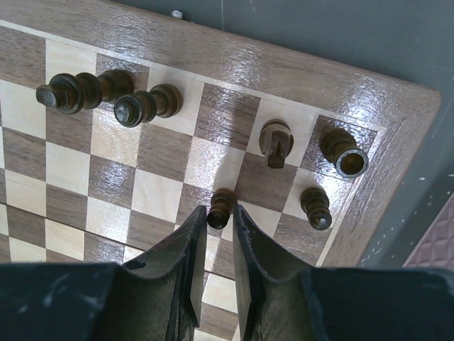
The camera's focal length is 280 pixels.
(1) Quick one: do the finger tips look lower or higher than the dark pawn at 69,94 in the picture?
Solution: lower
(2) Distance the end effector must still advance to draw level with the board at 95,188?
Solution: 2.8 cm
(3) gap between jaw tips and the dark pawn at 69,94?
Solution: 8.7 cm
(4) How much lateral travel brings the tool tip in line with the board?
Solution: left 8.2 cm
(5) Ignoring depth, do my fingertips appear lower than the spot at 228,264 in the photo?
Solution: no
